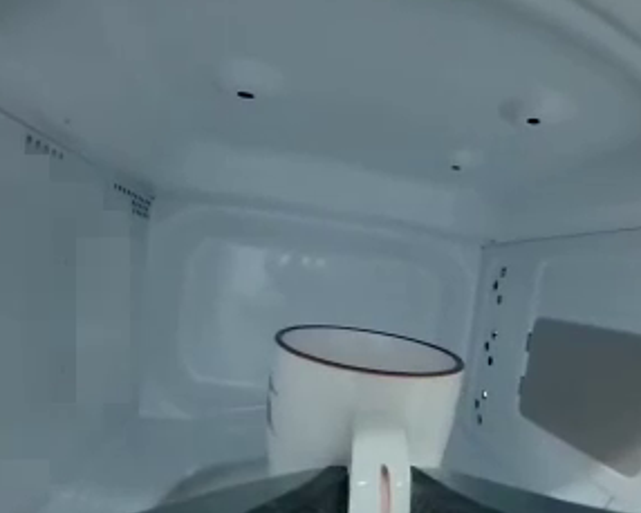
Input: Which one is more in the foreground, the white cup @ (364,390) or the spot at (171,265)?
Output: The white cup @ (364,390).
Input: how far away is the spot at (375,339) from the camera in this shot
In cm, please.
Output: 13.9 cm.
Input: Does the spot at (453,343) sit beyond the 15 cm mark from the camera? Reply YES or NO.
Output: YES.
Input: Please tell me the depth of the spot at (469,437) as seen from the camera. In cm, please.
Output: 25.5 cm.
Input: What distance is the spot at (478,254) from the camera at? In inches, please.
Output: 11.3 in.
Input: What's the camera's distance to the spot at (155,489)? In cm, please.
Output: 15.7 cm.
